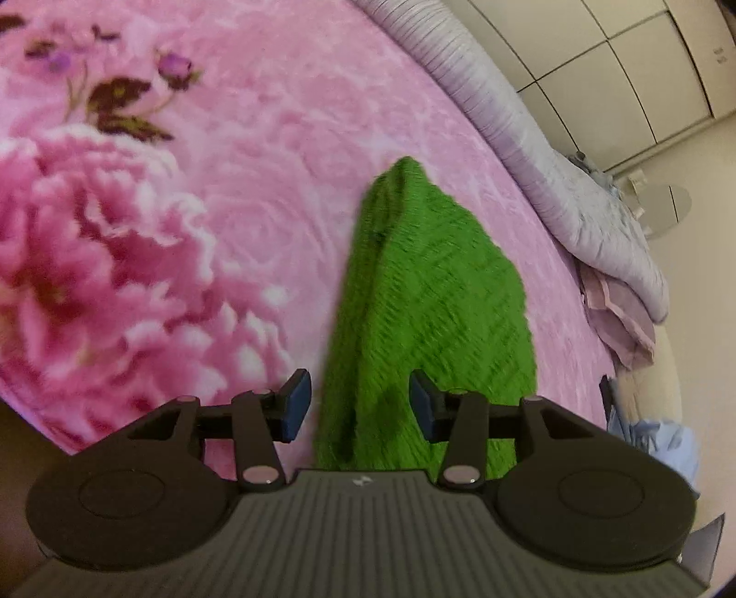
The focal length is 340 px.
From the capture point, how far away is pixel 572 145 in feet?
5.860

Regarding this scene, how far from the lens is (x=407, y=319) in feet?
0.624

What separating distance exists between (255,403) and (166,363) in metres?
0.064

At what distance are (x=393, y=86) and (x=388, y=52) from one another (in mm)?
143

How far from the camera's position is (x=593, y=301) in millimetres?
892

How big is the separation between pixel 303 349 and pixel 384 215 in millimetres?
115

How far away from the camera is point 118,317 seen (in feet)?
0.385

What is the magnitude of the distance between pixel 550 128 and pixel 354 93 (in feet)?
6.608

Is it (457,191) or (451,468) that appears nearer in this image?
(451,468)

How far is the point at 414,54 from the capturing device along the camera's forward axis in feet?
1.988

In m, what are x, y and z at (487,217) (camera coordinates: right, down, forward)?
(0.202, -0.124, 0.527)

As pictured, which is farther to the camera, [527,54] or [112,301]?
[527,54]

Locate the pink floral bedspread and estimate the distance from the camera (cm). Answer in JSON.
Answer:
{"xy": [192, 221], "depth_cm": 15.8}

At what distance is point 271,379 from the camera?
16.2 cm

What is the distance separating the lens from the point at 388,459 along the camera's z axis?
149 mm

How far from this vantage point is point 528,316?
0.501 m

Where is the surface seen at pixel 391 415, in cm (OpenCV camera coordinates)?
(1.3, 5.9, 15.8)
